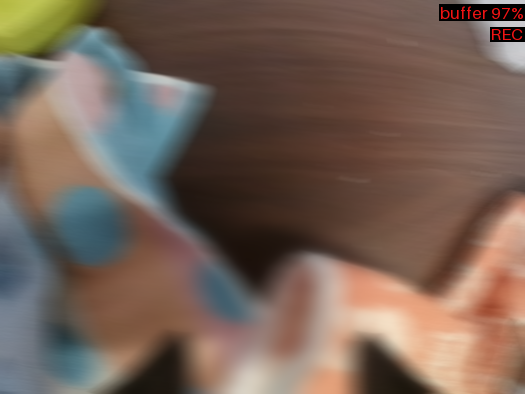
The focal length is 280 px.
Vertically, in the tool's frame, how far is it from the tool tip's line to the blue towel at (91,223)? up: 1.1 in
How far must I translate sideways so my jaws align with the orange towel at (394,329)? right: 2.9 in
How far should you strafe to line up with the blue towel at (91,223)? left: 3.7 in
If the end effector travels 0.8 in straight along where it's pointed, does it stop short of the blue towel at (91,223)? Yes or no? yes
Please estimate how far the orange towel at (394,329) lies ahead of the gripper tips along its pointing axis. 1.5 in
